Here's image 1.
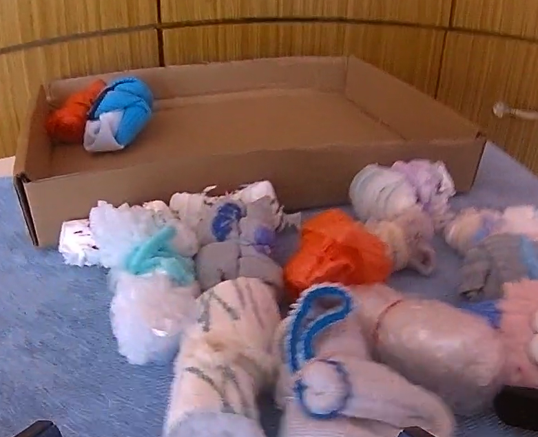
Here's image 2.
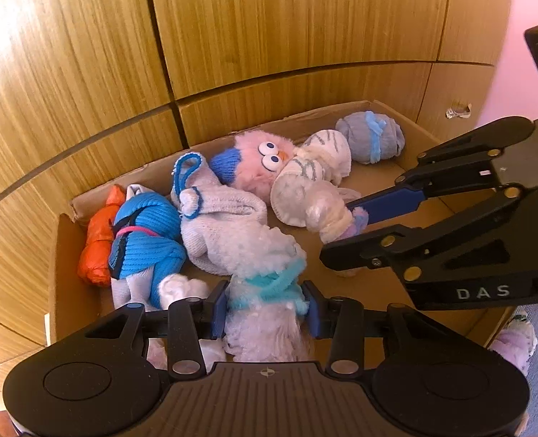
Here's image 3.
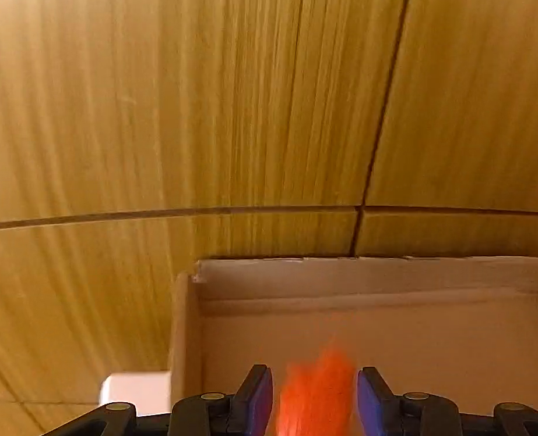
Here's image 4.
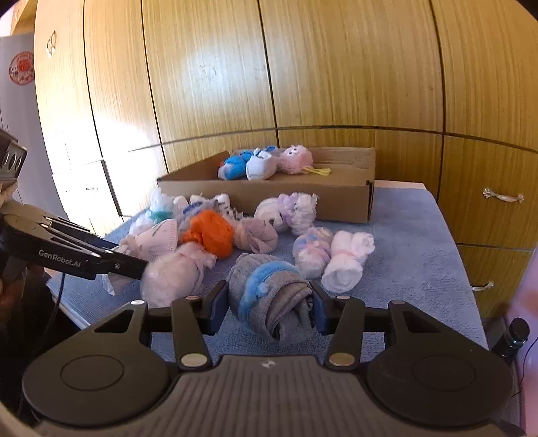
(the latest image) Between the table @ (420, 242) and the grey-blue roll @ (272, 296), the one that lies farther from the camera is the table.
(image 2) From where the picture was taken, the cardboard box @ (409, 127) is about 20.6 centimeters away.
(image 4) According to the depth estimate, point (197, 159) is 57.3 centimeters from the camera.
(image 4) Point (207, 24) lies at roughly 38.9 centimeters from the camera.
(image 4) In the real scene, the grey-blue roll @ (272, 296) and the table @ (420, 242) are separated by 19.9 centimeters, point to point.
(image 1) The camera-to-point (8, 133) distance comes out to 44.7 centimeters.
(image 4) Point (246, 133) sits 49.4 centimeters from the camera.
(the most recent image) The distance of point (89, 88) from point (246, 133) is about 65.0 centimeters.
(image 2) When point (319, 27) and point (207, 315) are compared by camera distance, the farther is point (319, 27).
